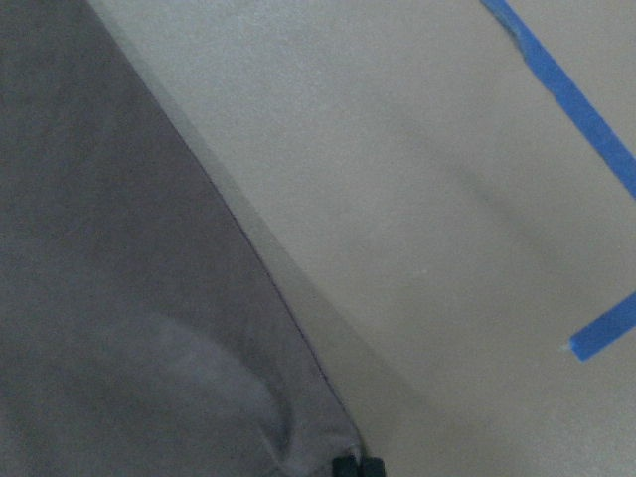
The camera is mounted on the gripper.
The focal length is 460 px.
what depth is point 95,251 at
Answer: 197 mm
How far does point 548,347 lie from the point of view of this shot?
Answer: 176 mm
Check whether the distance from the camera to point 120,100 is below 420 mm. Reply YES or NO.
Answer: YES
Quick one: depth of point 65,332?
Answer: 194 mm
Checking: how far is point 102,44 from my camera right now?
Answer: 208 mm
From this vantage point, how far off is point 257,52?
Answer: 200 mm
From where this photo was taken, how far away is point 322,266?
Answer: 187 mm
